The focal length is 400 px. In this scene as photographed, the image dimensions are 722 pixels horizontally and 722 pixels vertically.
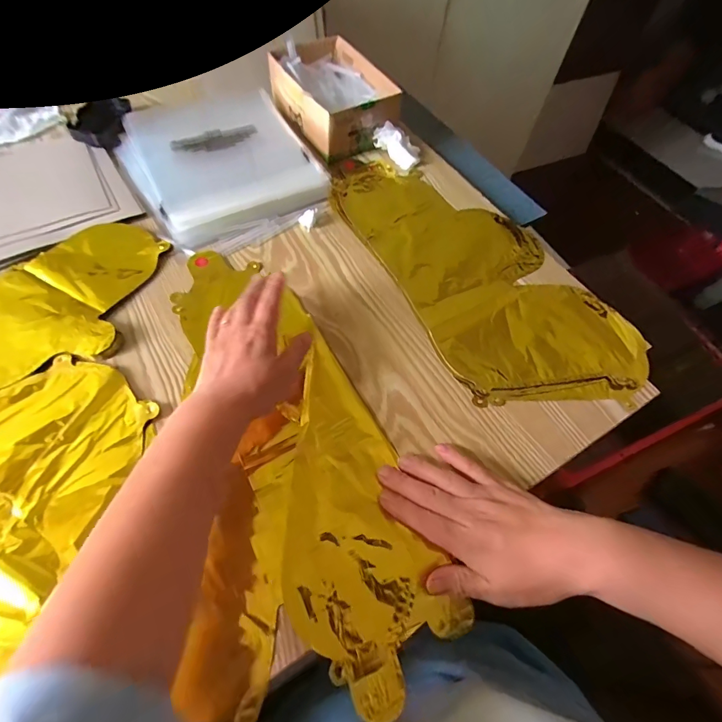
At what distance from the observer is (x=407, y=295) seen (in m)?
0.47

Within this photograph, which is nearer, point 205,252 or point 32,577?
point 32,577

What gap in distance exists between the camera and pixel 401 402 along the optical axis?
15.79 inches

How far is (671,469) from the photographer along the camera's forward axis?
2.320 ft

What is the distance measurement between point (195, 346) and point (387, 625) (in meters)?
0.31

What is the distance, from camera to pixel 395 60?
103.9 centimetres

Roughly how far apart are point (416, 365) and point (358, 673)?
0.27 meters

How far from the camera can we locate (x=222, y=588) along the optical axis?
0.32 meters

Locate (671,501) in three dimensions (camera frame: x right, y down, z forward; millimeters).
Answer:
(548, 249, 709)

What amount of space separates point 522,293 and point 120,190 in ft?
1.75

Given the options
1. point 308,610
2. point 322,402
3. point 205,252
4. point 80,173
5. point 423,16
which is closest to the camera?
point 308,610

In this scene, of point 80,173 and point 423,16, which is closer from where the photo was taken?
point 80,173

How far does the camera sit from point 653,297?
79.9 centimetres

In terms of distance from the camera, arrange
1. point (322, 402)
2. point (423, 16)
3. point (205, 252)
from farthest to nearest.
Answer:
point (423, 16)
point (205, 252)
point (322, 402)

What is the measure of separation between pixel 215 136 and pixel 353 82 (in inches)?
8.97

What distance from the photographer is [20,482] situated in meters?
0.34

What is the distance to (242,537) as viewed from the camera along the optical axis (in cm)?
35.3

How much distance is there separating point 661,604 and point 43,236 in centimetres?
69.8

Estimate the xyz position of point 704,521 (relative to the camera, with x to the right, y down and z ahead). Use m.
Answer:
(0.587, 0.275, 0.687)

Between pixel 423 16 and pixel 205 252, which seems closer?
pixel 205 252

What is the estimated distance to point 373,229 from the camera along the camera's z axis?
0.53 m

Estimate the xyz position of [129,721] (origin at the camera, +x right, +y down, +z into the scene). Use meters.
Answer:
(-0.095, 0.147, 0.164)

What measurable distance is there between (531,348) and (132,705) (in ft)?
1.40
